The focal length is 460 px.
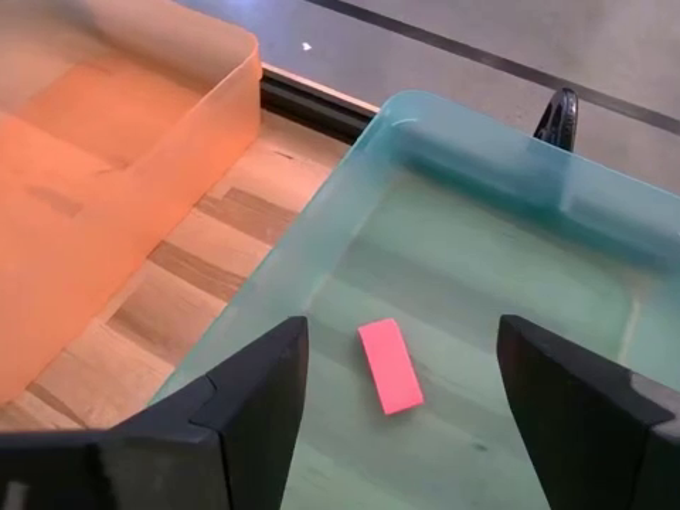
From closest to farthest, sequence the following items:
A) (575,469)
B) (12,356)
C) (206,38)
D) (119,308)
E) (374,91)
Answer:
(575,469), (12,356), (119,308), (206,38), (374,91)

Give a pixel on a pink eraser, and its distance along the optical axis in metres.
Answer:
[387, 364], 0.241 metres

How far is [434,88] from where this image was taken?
1.582m

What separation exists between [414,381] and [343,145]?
174 mm

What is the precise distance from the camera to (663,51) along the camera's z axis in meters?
1.695

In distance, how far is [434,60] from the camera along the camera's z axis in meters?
1.658

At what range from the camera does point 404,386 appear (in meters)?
0.235

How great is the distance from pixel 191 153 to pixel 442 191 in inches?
6.22

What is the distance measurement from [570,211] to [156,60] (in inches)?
12.50

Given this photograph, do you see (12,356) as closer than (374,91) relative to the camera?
Yes

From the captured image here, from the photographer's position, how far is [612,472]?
2.49 inches

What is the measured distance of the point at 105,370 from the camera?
0.252 m

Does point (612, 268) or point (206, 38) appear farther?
point (206, 38)

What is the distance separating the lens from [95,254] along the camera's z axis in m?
0.243

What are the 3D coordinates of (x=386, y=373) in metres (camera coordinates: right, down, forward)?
(0.024, 0.062, 0.238)

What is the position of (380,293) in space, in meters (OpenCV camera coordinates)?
(0.024, 0.023, 0.270)

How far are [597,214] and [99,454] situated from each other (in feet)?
0.916

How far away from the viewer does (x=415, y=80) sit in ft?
5.255
